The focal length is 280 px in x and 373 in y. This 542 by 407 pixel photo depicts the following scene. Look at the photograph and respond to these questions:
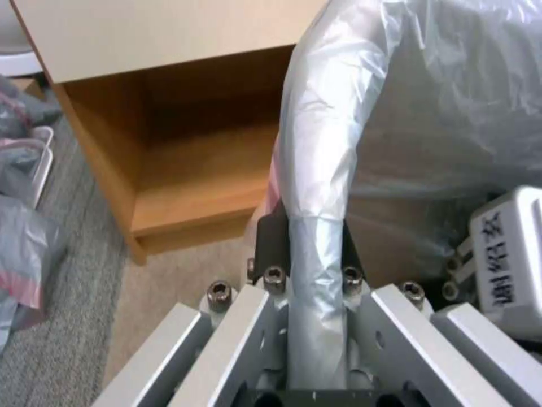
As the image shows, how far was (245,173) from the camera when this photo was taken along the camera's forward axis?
533 millimetres

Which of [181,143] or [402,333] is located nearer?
[402,333]

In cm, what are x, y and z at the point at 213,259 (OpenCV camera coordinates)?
(-10.4, 7.9, 51.2)

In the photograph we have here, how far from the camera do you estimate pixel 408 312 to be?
0.079 m

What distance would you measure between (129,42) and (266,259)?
27.0 cm

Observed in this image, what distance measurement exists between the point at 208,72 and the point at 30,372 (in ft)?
1.721

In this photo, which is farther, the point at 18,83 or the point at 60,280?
the point at 18,83

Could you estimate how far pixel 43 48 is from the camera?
0.914 ft

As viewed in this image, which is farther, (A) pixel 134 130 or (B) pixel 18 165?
(B) pixel 18 165

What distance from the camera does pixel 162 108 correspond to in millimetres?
662

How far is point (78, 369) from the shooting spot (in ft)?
1.371

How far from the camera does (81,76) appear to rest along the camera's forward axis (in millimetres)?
298

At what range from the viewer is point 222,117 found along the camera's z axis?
0.633 meters

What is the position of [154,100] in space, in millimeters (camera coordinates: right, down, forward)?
(-276, -180, 663)

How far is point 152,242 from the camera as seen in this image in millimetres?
502

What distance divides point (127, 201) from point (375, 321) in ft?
1.532

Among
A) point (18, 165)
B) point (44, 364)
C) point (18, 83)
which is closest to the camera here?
point (44, 364)

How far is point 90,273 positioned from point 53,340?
9.6 centimetres

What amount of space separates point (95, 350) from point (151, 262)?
0.435ft

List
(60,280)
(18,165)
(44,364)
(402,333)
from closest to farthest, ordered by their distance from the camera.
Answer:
(402,333) → (44,364) → (60,280) → (18,165)

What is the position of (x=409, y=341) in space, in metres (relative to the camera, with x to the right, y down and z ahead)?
(0.035, 0.027, 0.071)

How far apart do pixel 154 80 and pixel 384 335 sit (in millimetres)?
678

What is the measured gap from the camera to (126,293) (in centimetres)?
48.3
